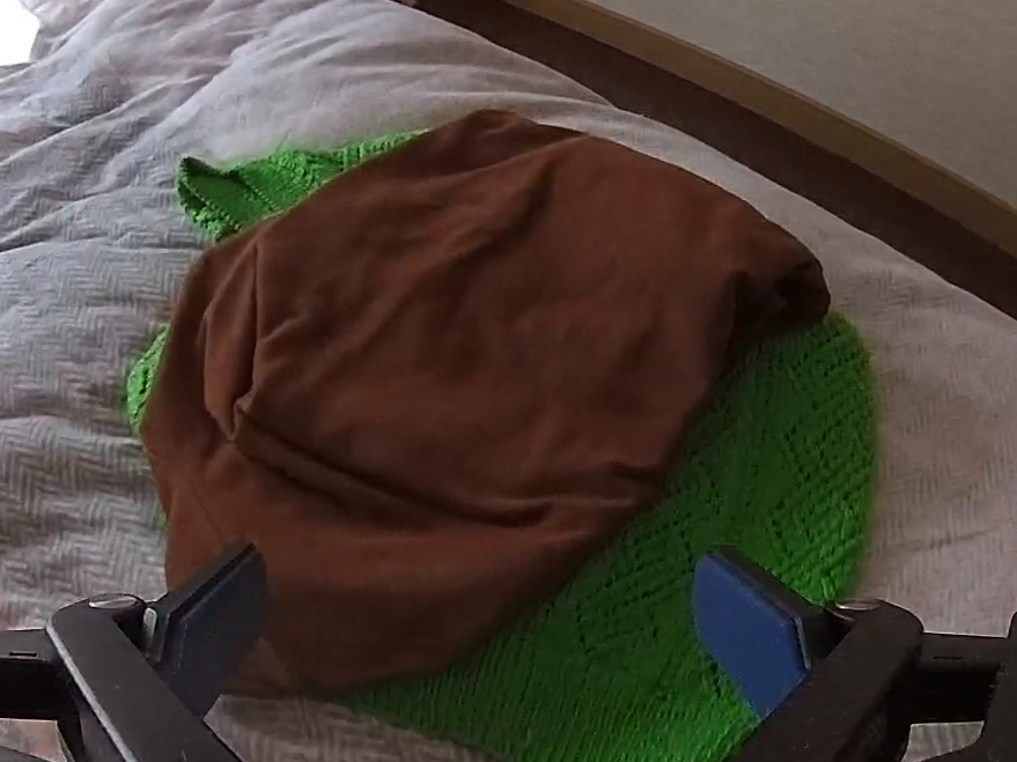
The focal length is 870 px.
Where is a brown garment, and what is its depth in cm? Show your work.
Location: (433, 379)
Edges: (166, 562), (733, 196)
Apparent size = sqrt((733 - 166)**2 + (562 - 196)**2) = 675 px
True size ~ 33.8 cm
Depth = focal length * true size / apparent size = 870 * 33.8 / 675 = 43.6 cm
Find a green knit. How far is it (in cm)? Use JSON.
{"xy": [599, 693], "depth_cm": 33.4}
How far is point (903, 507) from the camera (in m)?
0.371
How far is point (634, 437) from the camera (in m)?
0.383
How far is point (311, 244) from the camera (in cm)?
48.3
